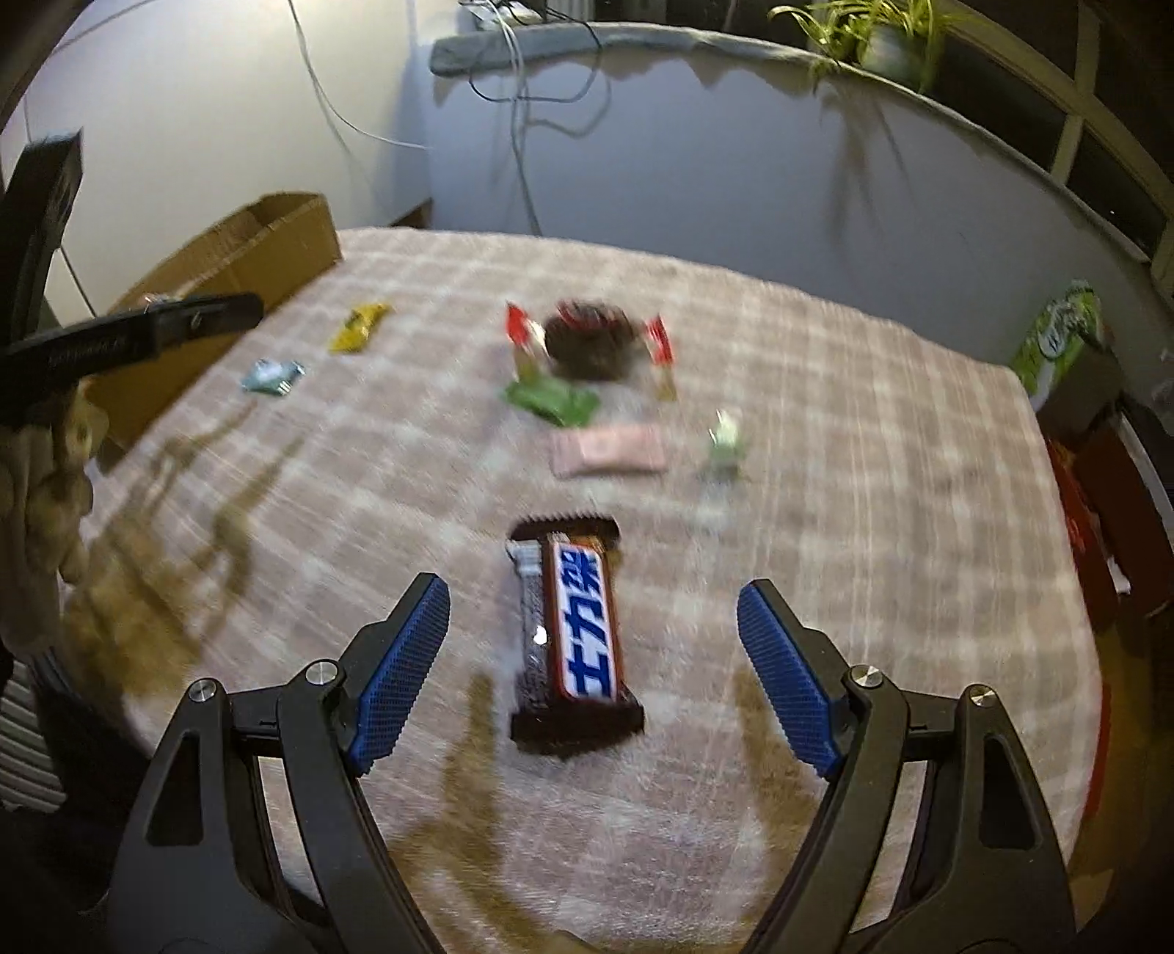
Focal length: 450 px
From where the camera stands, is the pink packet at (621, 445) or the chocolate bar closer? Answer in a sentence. That would be the chocolate bar.
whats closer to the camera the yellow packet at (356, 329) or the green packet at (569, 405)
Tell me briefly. Going with the green packet.
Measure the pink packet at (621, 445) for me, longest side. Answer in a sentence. My estimate is 1.9 in.
